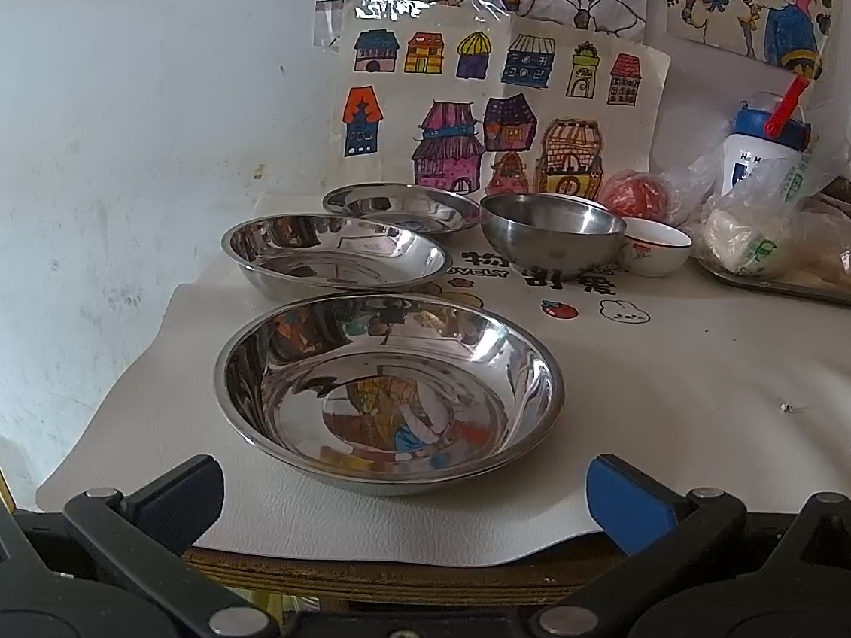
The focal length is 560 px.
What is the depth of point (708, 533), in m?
0.077
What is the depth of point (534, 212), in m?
0.483
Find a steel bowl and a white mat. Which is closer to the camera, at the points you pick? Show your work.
Steel bowl: pixel (551, 233), depth ≈ 40.4 cm
White mat: pixel (738, 401), depth ≈ 29.6 cm
Compare the depths: 29.6 < 40.4
Closer to the camera: white mat
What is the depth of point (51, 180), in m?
0.620
